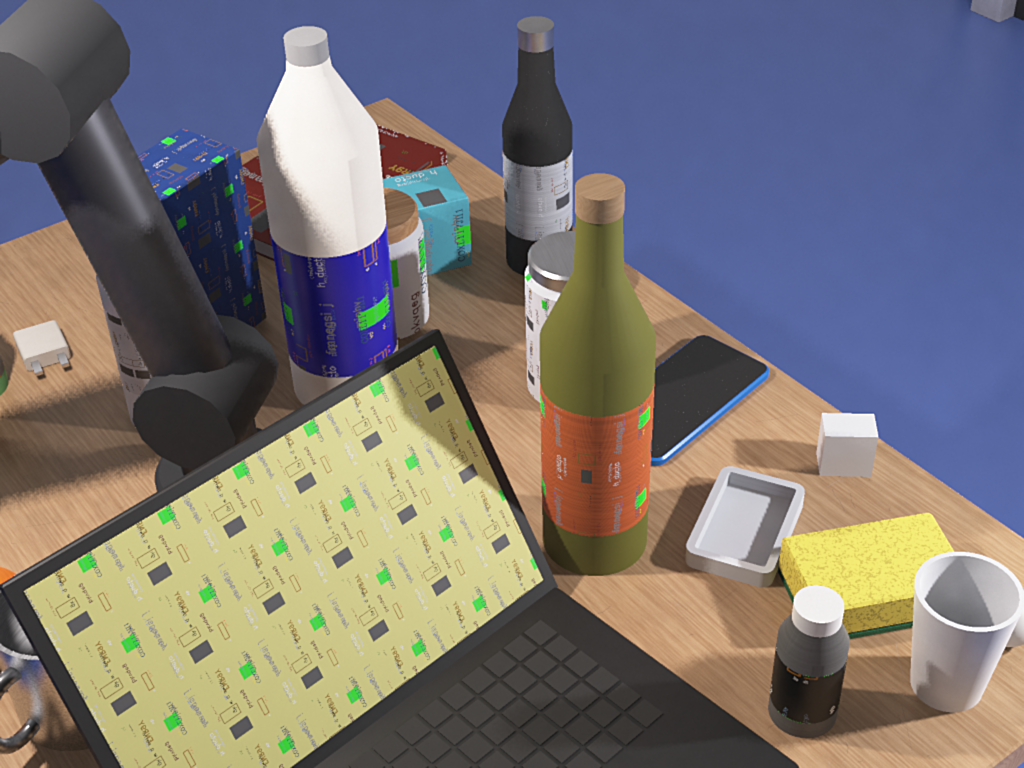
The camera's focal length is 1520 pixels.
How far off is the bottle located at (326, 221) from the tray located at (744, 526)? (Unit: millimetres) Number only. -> 376
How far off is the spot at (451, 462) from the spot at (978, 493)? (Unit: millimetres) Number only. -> 1625
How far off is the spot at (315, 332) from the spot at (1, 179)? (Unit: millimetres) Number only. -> 2297
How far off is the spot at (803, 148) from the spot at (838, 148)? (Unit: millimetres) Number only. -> 74
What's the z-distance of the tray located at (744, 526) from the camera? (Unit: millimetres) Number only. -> 1109
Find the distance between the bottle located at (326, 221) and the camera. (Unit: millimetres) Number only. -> 1100
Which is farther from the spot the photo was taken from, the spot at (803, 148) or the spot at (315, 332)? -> spot at (803, 148)
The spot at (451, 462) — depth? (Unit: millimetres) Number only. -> 1012
